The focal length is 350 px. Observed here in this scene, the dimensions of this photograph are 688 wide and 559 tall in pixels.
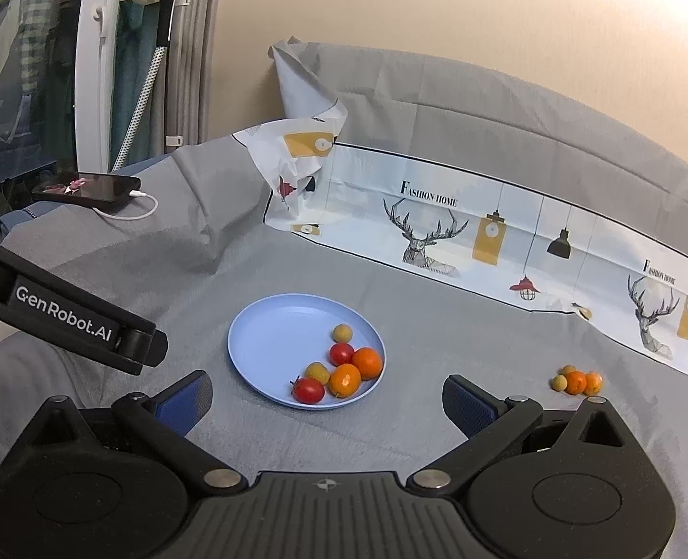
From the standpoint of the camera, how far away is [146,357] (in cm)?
11.7

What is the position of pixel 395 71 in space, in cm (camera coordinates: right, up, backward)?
(11.6, 45.8, -68.2)

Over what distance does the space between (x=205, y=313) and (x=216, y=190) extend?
0.190m

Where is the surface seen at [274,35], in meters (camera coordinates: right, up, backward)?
(-0.195, 0.724, -0.860)

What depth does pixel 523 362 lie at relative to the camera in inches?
19.23

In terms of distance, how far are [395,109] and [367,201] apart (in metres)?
0.216

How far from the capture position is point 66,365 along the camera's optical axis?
273 mm

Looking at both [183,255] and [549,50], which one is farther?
[549,50]

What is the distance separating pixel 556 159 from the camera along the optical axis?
2.052ft

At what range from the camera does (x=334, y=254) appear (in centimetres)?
66.8

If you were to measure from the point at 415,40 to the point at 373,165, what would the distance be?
38.5 cm

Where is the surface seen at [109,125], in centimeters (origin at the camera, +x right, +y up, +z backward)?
(-71.2, 48.2, -84.5)

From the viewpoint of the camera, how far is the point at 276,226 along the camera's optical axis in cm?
70.8

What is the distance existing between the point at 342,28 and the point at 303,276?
0.713m

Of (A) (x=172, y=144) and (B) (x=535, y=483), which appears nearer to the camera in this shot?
(B) (x=535, y=483)

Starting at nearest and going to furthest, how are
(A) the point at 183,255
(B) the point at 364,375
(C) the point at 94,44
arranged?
(B) the point at 364,375
(A) the point at 183,255
(C) the point at 94,44

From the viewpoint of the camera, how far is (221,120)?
104.4cm

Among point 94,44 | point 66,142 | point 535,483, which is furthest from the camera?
point 66,142

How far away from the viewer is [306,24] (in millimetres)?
817

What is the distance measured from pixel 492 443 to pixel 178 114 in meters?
1.086

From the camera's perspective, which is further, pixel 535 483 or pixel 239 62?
pixel 239 62

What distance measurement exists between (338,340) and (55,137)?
2.157 metres

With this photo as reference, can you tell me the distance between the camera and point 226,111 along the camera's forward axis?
3.357 feet
